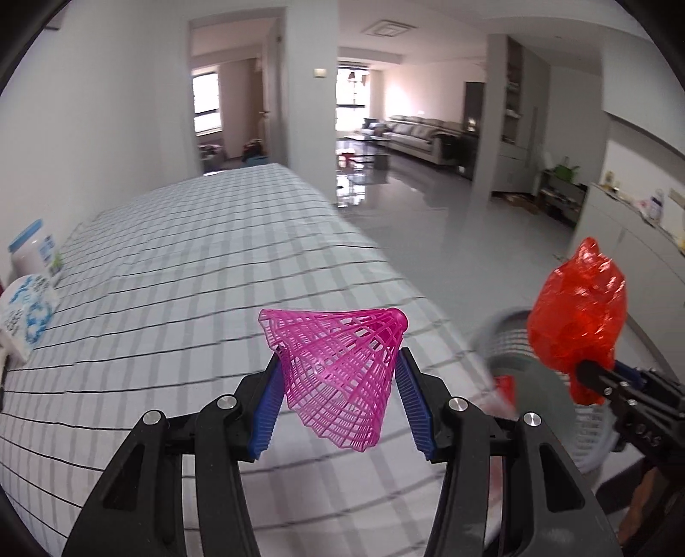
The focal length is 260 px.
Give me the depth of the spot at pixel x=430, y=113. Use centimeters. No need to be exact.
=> 424 centimeters
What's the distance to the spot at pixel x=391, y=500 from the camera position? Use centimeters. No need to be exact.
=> 14 centimeters
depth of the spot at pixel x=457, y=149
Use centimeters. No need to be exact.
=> 370 centimeters
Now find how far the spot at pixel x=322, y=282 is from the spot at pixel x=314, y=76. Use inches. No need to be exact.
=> 83 inches
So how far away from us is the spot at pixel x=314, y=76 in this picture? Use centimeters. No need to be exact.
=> 159 centimeters
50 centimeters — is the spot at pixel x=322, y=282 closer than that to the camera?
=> yes
